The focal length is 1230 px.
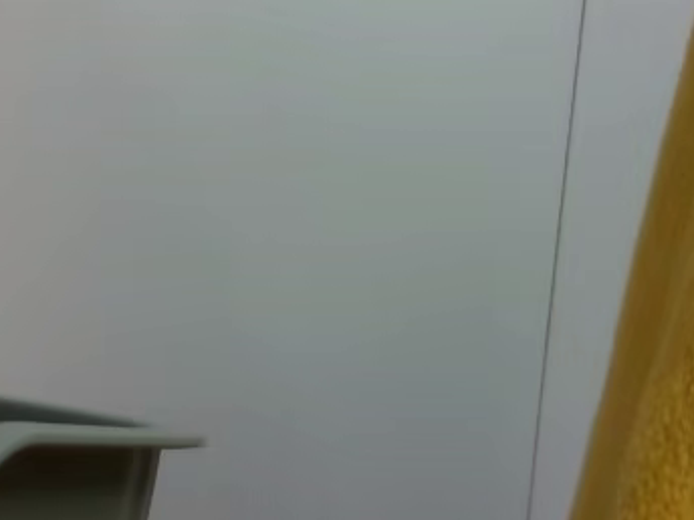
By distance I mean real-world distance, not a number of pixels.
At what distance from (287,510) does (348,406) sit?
53 millimetres

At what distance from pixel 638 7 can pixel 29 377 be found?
0.407 m

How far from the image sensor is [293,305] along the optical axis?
1.733 ft

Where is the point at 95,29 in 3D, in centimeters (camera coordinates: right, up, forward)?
(-9.7, 8.9, 47.1)

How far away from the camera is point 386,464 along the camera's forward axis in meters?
0.557

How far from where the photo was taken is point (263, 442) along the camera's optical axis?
517mm

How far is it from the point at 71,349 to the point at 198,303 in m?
0.058

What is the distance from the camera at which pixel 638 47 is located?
2.242 feet

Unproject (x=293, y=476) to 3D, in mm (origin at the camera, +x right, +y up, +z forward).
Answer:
(-23, -92, 526)

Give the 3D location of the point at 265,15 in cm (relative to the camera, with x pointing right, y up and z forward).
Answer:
(-3.5, 10.5, 52.2)

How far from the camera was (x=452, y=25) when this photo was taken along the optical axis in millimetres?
593

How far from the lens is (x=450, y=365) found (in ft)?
1.921

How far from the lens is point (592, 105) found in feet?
2.156

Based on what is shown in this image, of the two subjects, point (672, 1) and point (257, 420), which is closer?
point (257, 420)

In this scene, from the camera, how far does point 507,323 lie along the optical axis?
0.611 m

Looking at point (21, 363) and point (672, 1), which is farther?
point (672, 1)

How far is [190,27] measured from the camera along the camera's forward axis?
49.9cm

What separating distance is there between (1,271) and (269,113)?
0.137 meters

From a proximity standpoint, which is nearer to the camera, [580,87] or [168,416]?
[168,416]

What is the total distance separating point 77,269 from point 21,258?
0.075 ft

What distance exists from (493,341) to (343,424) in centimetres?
10.0
